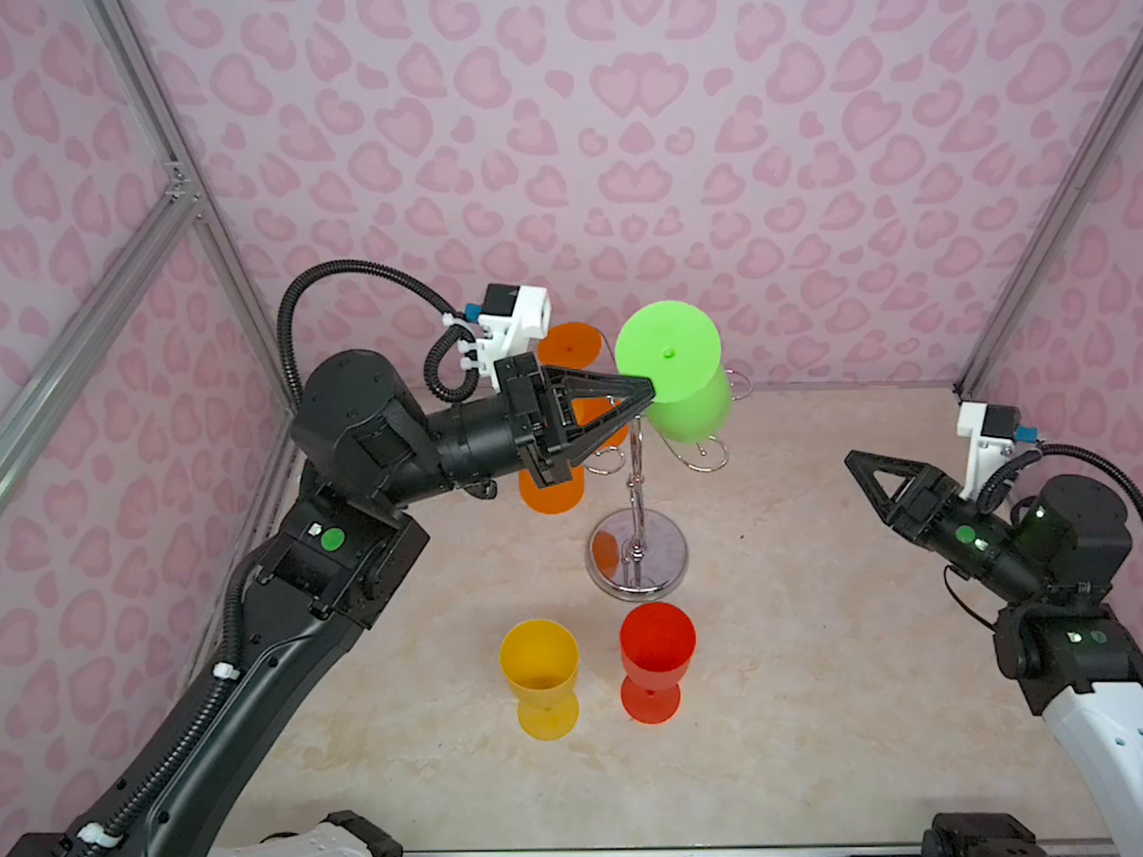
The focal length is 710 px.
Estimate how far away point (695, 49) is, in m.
0.86
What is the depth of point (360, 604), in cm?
45.3
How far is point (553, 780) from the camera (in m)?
0.83
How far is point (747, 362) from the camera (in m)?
1.23
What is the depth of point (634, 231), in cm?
104.1
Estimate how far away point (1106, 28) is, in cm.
83.0
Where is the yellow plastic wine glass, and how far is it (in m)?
(540, 657), 0.808 m
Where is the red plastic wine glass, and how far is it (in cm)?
(658, 640), 77.1 cm
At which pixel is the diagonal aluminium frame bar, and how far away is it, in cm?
(113, 298), 77.9 cm
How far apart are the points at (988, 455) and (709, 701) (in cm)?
45.1
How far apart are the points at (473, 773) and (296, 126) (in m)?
0.84
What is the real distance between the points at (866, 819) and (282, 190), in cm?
109.1
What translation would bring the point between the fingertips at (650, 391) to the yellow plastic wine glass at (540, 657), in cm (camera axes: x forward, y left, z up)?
30.3, 10.1, -27.9
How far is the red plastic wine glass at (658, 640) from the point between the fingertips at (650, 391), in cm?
36.6
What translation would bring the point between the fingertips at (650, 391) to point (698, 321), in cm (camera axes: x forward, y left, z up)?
-0.2, -3.4, 5.0
